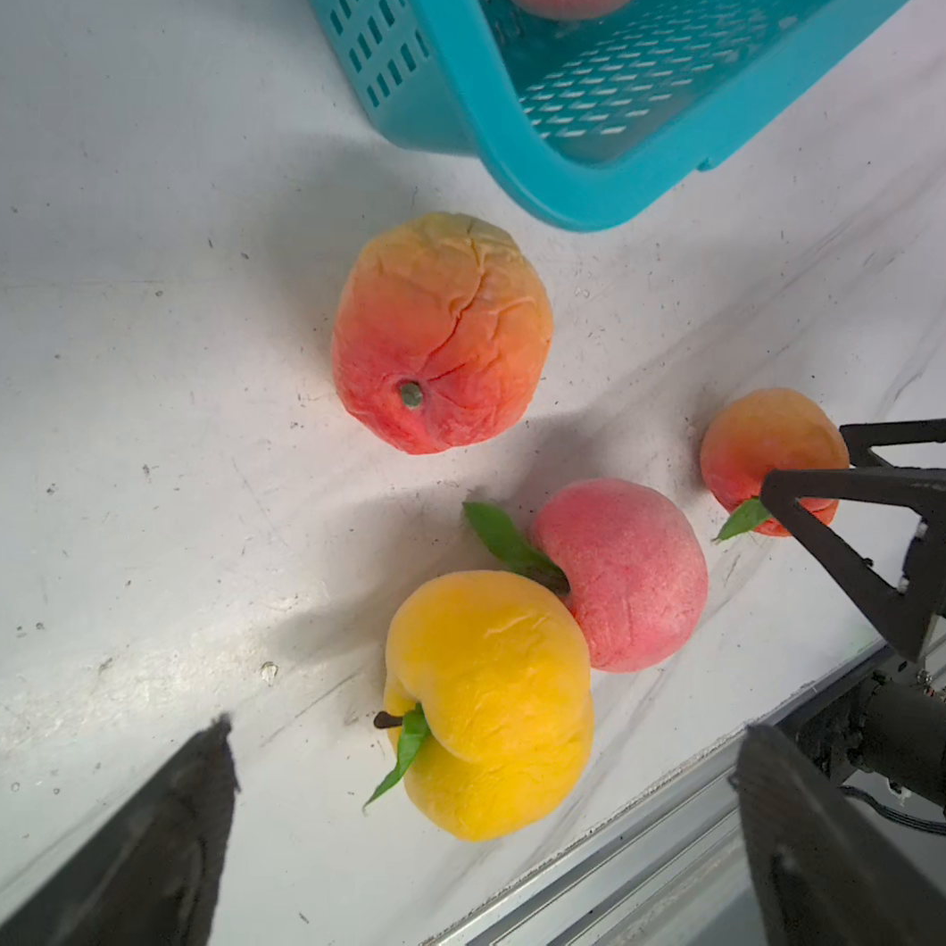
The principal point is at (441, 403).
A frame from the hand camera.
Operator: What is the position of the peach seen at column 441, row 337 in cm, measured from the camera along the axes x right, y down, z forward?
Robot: (-0.6, -1.9, 16.4)
